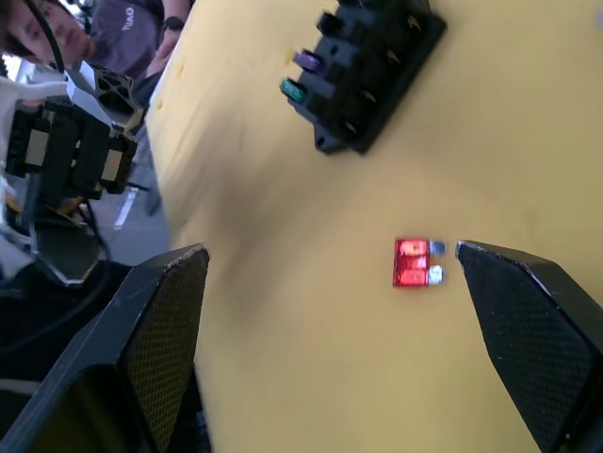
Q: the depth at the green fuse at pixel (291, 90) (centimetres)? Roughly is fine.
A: ~17 cm
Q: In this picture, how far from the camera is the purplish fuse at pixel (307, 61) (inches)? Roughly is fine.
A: ~7 in
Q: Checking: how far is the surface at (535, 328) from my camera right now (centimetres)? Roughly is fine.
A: ~7 cm
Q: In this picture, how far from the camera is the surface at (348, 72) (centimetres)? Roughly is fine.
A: ~16 cm
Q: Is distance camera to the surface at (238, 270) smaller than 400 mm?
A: Yes
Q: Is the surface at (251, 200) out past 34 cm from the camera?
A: No
